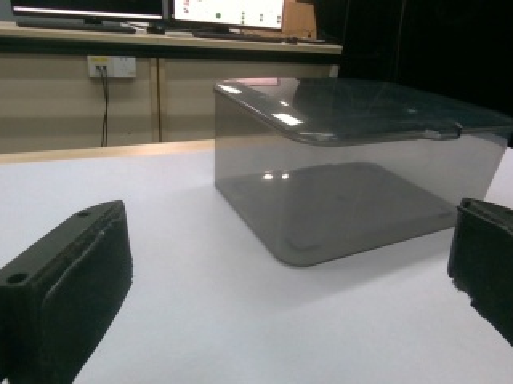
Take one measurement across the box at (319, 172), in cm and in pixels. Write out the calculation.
True span ≈ 25.3 cm
Opposite edges: (215, 172), (494, 172)
Apparent span = 494 - 215 = 279 px
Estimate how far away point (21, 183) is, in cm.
33.2
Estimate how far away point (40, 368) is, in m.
0.059
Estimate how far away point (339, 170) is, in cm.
22.5
